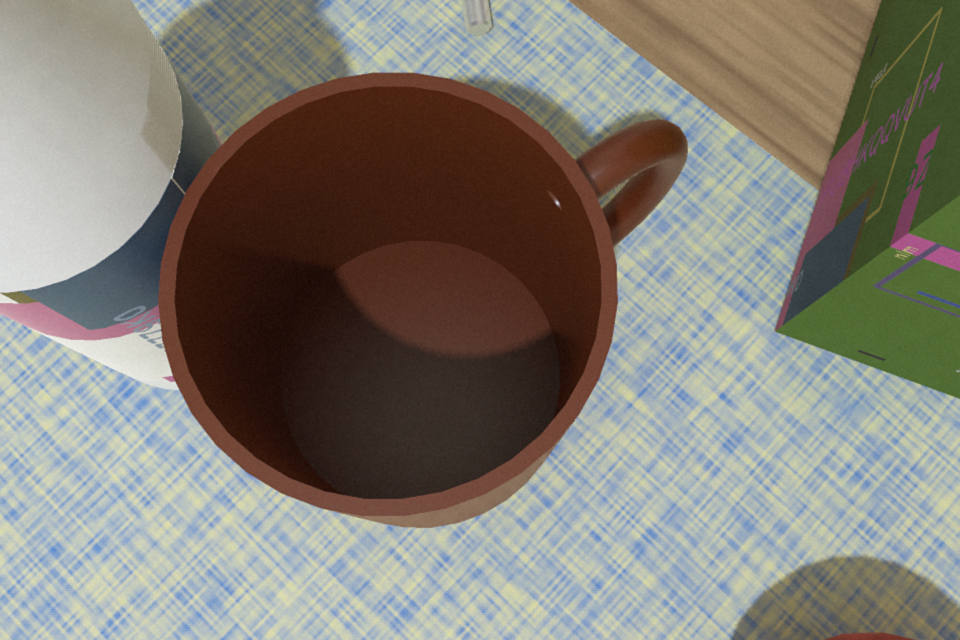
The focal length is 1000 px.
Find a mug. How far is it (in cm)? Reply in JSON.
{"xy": [401, 291], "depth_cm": 28.8}
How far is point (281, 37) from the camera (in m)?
0.310
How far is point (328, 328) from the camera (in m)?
0.286
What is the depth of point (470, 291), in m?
0.288
